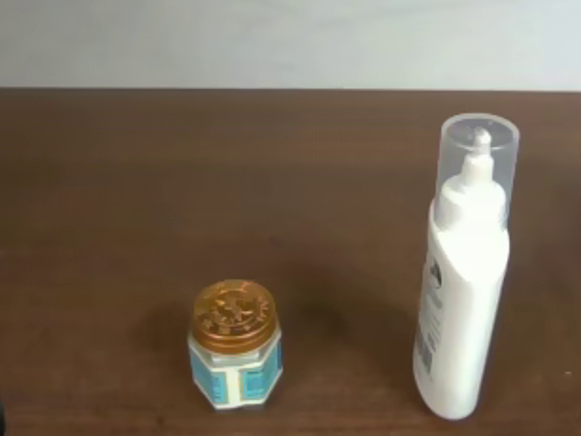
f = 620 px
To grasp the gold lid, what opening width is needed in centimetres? 3.8 cm.
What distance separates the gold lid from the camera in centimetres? 27.4 cm.
